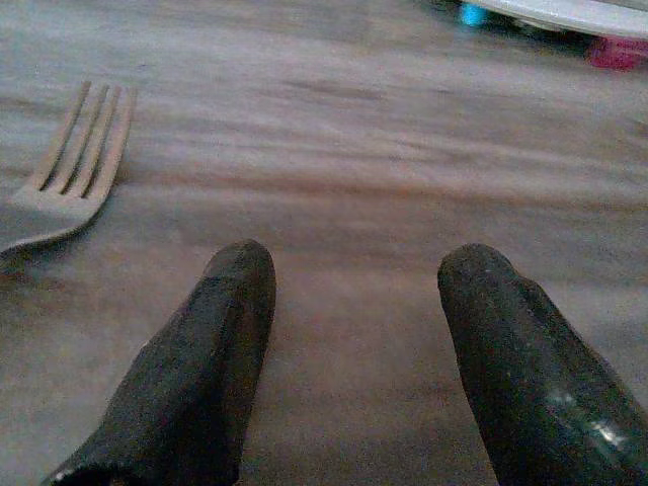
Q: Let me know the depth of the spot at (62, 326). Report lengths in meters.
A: 0.095 m from the camera.
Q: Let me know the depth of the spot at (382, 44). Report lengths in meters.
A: 0.260 m from the camera.
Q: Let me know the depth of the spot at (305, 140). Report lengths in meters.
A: 0.165 m from the camera.
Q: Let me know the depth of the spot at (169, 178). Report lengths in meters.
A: 0.136 m from the camera.
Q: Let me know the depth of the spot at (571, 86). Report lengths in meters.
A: 0.255 m from the camera.
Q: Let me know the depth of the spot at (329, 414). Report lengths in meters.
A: 0.088 m from the camera.
